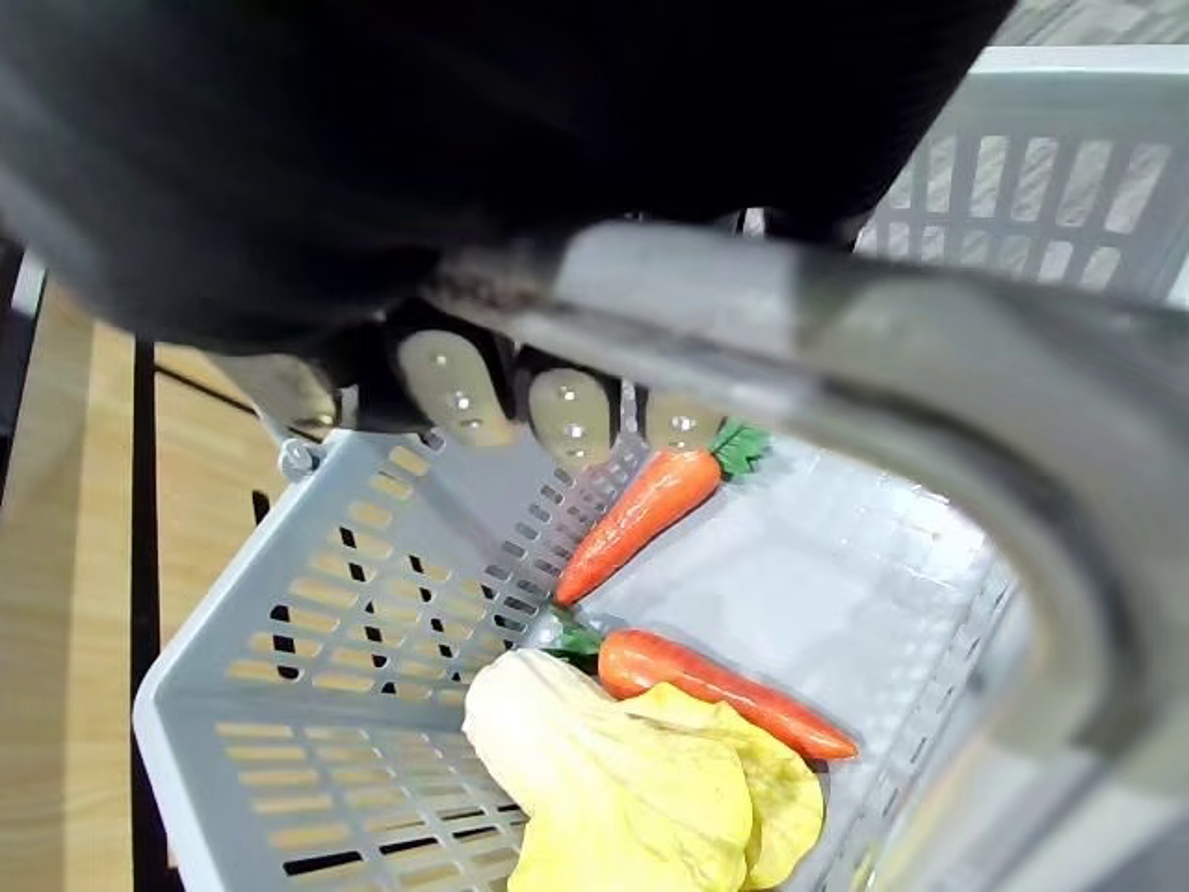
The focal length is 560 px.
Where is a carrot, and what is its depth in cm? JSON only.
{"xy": [675, 482], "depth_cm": 34.4}
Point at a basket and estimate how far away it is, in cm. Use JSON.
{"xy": [287, 649], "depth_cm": 23.9}
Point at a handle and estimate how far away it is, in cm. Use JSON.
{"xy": [1030, 400], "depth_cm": 4.2}
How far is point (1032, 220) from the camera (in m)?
0.18
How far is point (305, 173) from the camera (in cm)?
5.1
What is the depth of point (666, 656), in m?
0.30
